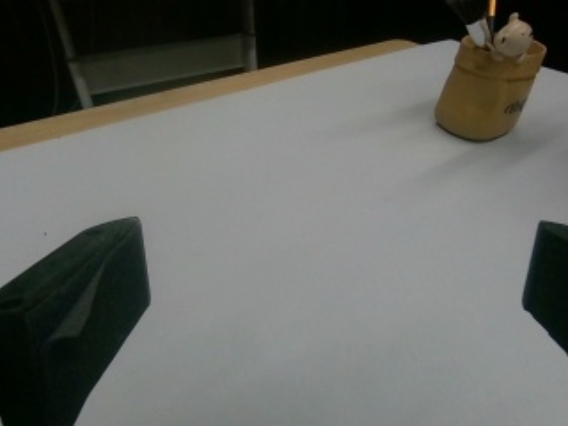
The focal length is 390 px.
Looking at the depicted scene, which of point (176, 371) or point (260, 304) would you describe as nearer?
point (176, 371)

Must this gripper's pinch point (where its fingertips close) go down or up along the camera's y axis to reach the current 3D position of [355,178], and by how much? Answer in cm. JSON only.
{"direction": "up", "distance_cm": 3.6}

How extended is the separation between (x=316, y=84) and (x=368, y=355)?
1.181 feet

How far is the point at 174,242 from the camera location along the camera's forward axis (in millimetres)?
249

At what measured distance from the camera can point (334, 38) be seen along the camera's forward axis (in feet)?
5.28

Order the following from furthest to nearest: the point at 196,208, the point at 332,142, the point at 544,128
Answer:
the point at 544,128 > the point at 332,142 > the point at 196,208

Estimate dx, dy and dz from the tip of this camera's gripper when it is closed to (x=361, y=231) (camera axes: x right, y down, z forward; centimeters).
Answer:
(3.9, 0.5, 14.6)

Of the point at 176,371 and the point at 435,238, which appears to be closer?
the point at 176,371

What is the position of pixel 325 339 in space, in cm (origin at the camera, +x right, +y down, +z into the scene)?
(2.1, 6.4, 19.5)

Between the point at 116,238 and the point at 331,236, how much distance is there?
18.8cm

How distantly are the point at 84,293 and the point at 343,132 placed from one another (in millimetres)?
332

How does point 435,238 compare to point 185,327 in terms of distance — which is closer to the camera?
point 185,327

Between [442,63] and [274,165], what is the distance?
367 millimetres

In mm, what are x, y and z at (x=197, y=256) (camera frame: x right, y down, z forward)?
(-53, 27, 240)

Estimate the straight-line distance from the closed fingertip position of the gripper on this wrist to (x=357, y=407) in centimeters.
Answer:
9.8

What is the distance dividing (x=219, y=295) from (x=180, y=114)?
241 millimetres

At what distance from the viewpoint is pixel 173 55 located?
1.64 meters

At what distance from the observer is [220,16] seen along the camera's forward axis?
1.64 m

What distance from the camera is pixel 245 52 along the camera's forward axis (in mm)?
1756

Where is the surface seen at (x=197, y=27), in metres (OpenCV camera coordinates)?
(-0.360, -0.778, 1.623)

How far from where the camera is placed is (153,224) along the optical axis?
263mm

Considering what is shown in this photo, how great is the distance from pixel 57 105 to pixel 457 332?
1723 millimetres

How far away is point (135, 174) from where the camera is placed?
309 mm

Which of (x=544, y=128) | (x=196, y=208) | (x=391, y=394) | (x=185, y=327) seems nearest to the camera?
(x=391, y=394)

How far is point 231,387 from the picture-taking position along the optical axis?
0.18 meters

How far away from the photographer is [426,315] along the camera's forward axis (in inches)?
8.12

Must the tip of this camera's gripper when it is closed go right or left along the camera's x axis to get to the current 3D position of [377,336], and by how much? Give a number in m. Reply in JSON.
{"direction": "right", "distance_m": 0.035}
